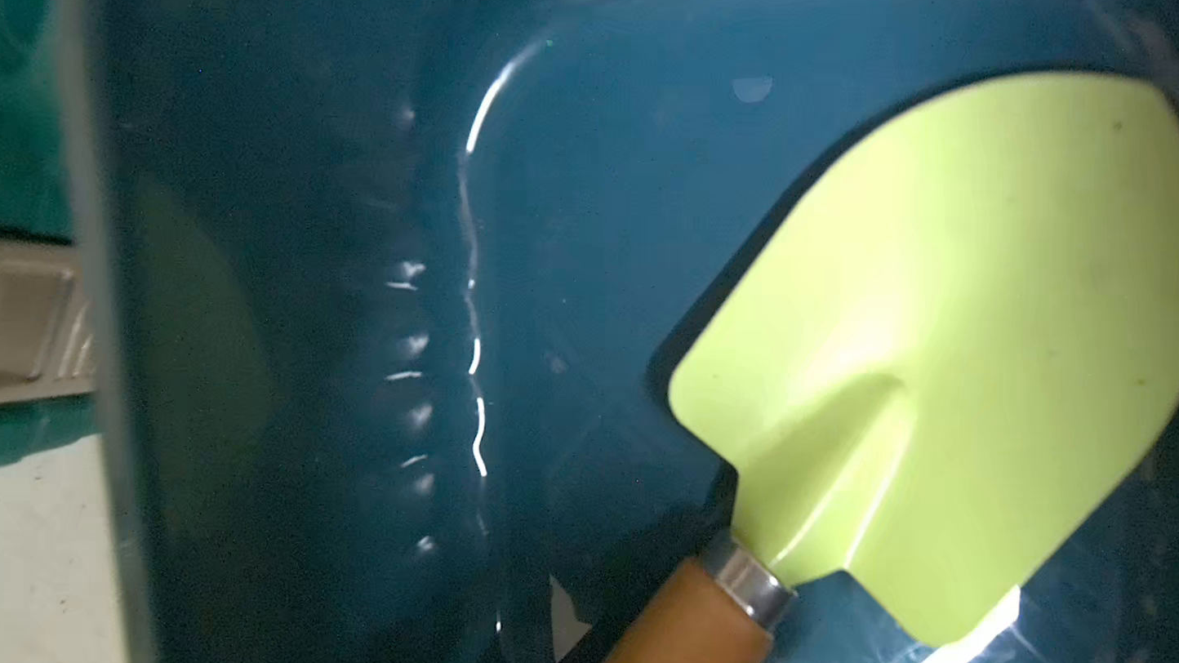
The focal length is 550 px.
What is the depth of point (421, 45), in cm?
10.2
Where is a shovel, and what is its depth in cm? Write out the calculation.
Location: (932, 377)
Endpoints: (669, 385), (981, 617)
Size in pixels = √((981 − 669)² + (617 − 385)²) = 389 px
Actual size ≈ 7.5 cm
Depth = focal length × actual size / size in pixels = 550 × 7.5 / 389 = 10.6 cm
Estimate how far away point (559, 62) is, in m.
0.111
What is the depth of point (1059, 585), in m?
0.111
